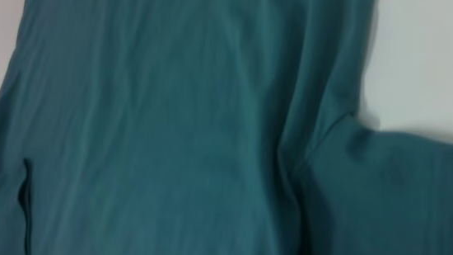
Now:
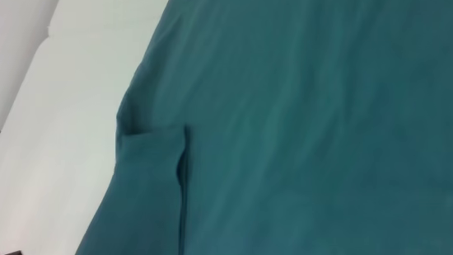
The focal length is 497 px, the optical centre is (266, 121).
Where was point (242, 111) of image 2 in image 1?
[64, 129]
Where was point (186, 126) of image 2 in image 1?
[26, 159]
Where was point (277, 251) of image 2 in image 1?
[92, 231]
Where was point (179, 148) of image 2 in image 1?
[21, 179]
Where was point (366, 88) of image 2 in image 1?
[142, 77]
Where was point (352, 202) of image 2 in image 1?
[137, 169]
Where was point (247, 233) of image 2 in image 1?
[72, 226]
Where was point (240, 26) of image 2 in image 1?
[60, 61]
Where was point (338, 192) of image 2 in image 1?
[128, 165]
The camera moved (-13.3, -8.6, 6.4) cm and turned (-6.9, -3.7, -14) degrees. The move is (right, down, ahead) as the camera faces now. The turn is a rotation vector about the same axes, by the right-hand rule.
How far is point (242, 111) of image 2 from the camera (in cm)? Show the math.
In image 1: (64, 129)
Lens distortion: small
Corrected for the turn = (64, 129) rotated by (6.9, 3.7, 14) degrees = (109, 25)
Shift in x = 109 − 242 = -133 px
Pixels from centre = 109 − 266 = -157 px
Depth = (focal length × move right − pixels from centre × move ahead) / shift = (497 × (-13.3) − (-157) × 6.4) / (-133) = (-6610.1 − (-1004.8)) / (-133) = -5605.3 / (-133) = 42.1 cm
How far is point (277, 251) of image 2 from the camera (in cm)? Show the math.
In image 1: (92, 231)
Lens distortion: small
Corrected for the turn = (92, 231) rotated by (6.9, 3.7, 14) degrees = (116, 129)
Shift in x = 116 − 277 = -161 px
Pixels from centre = 116 − 266 = -150 px
Depth = (focal length × move right − pixels from centre × move ahead) / shift = (497 × (-13.3) − (-150) × 6.4) / (-161) = (-6610.1 − (-960)) / (-161) = -5650.1 / (-161) = 35.1 cm
